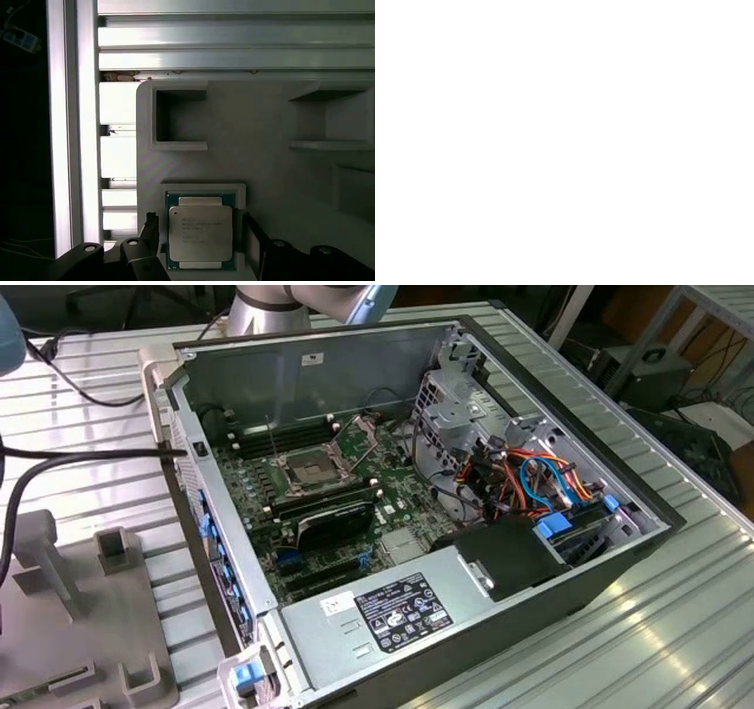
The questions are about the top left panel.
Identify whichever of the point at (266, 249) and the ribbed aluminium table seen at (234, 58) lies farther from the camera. ribbed aluminium table seen at (234, 58)
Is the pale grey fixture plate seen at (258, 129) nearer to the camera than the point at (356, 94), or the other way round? point at (356, 94)
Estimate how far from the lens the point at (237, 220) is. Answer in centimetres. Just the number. 16.0
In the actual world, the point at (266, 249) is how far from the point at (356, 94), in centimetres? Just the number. 10.4
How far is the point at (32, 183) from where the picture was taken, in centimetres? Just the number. 100.4
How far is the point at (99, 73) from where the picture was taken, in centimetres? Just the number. 17.3
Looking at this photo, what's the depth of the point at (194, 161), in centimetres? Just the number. 16.6
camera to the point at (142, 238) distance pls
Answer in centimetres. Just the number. 11.2
